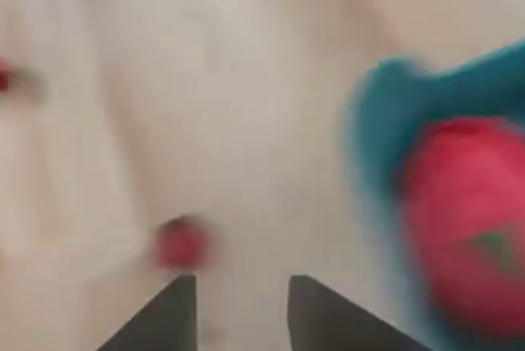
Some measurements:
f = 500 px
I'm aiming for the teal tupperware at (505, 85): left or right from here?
Right, I think.
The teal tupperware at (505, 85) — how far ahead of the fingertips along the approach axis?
7.0cm along the approach axis.
